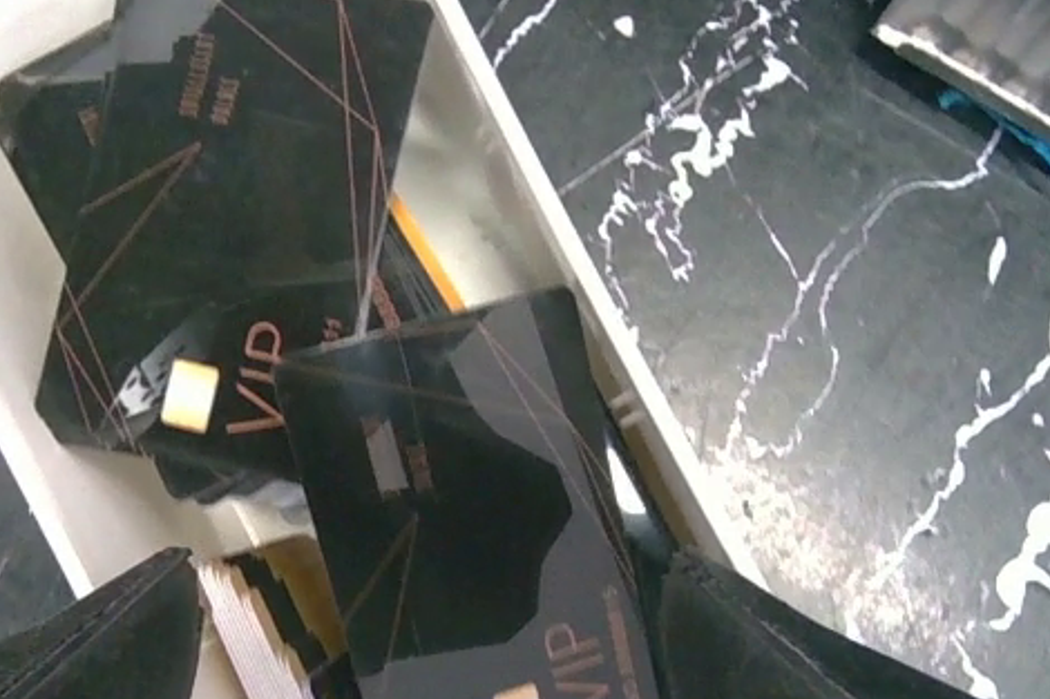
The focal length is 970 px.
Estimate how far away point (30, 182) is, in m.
0.176
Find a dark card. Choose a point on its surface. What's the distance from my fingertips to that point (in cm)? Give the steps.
Where the fingertips would meet: at (427, 567), depth ~ 14.9 cm
Dark card: at (447, 416), depth ~ 16.5 cm
Forward = object depth - fingertip depth = 16.5 - 14.9 = 1.6 cm
Right of the fingertips ~ 0.3 cm
Down from the fingertips ~ -2.4 cm
Total distance = sqrt(forward**2 + right**2 + down**2) = sqrt(1.6**2 + 0.3**2 + (-2.4)**2) = 2.9 cm
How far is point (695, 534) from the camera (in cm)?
16.8
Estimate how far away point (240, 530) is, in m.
0.198
